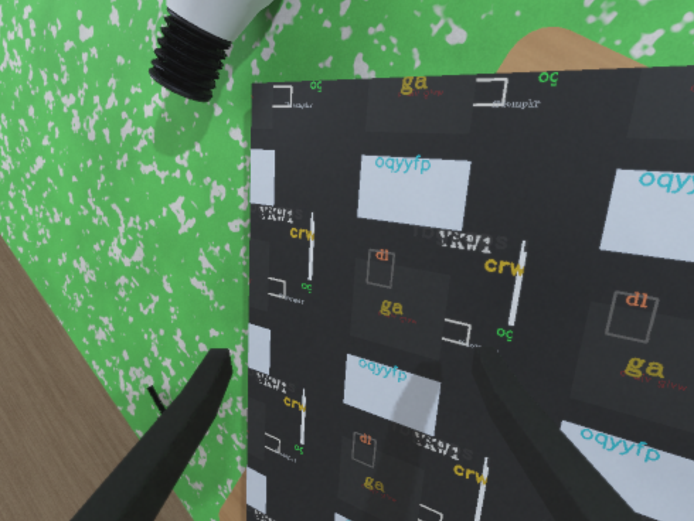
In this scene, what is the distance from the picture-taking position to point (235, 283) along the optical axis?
204mm

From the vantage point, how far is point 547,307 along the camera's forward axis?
124 mm

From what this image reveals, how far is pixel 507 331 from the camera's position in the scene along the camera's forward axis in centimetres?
13.1

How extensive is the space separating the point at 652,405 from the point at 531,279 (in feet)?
0.153

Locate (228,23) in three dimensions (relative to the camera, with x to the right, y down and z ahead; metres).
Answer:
(-0.043, -0.086, 0.149)

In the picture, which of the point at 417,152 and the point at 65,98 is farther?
the point at 65,98

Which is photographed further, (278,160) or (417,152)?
(278,160)

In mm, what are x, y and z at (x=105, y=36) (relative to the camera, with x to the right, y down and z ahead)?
(-129, -120, 218)

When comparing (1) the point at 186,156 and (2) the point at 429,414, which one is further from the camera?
(1) the point at 186,156

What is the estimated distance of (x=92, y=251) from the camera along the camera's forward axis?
258mm

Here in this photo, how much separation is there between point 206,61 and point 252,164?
0.042 m

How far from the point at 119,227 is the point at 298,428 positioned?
0.520ft

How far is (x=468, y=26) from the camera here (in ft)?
0.440

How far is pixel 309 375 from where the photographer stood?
0.173m

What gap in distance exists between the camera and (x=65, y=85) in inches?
9.54

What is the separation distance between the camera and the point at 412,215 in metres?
0.139

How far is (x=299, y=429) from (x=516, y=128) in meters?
0.147

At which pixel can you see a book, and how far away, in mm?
(458,262), 135 mm
